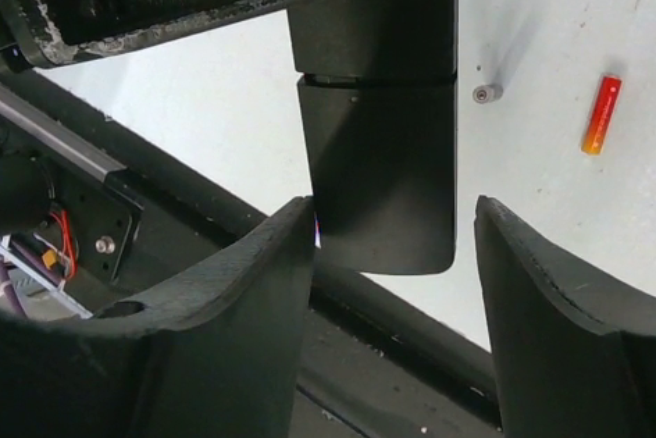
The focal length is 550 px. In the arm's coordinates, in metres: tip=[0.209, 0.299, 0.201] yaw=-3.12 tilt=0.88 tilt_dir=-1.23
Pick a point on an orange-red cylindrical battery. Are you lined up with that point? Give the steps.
Orange-red cylindrical battery: pixel (609, 89)
Spot straight below the gripper: (393, 209)
Gap right in the image: about 0.057 m
Gap up in the image: about 0.039 m
Image right, in the arm's axes = (cos(yaw), sin(yaw)) = (cos(-3.12), sin(-3.12)) = (-1.000, -0.022)
Image up, in the arm's axes = (-sin(yaw), cos(yaw)) = (0.022, -1.000)
Move = gap right * image right + gap up * image up = 0.057 * (-1.000, -0.022) + 0.039 * (0.022, -1.000) = (-0.056, -0.040) m
Target = tip + move = (0.209, 0.299) + (-0.056, -0.040) = (0.153, 0.259) m
Distance to move = sqrt((-0.056)^2 + (-0.040)^2) = 0.069 m
Lined up (within 0.02 m)? 0.069 >= 0.02, so no
